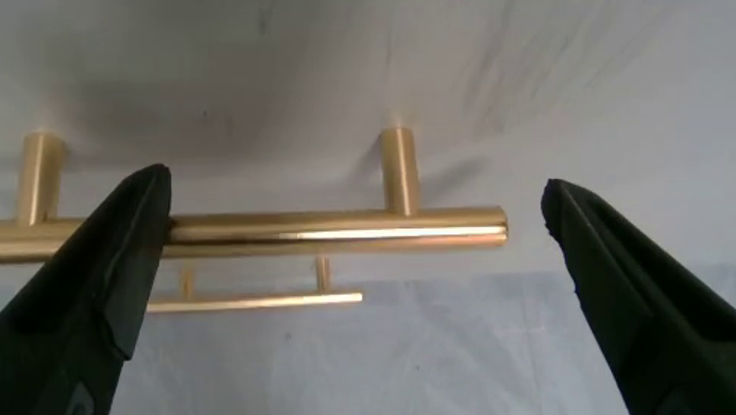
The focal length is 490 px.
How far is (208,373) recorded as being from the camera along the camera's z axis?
488 millimetres

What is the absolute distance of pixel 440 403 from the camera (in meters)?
0.515

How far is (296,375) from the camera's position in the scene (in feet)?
1.645

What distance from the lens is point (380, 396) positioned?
50.8cm

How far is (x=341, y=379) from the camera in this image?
0.507m

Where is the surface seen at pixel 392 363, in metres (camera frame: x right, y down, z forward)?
(0.024, 0.164, 0.520)

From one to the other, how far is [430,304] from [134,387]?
1.046 ft

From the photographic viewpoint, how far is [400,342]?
528 mm

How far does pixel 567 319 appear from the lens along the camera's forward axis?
0.566 metres

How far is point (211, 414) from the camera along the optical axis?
477 millimetres

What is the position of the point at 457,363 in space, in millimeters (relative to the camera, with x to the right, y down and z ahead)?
(93, 165, 531)

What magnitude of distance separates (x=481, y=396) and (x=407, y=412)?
0.264 ft

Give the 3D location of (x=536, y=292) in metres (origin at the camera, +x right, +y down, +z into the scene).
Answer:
(0.188, 0.096, 0.570)

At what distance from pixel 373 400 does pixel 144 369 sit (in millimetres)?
234

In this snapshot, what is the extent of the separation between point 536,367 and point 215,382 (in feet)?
1.117

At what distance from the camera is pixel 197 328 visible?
19.67 inches
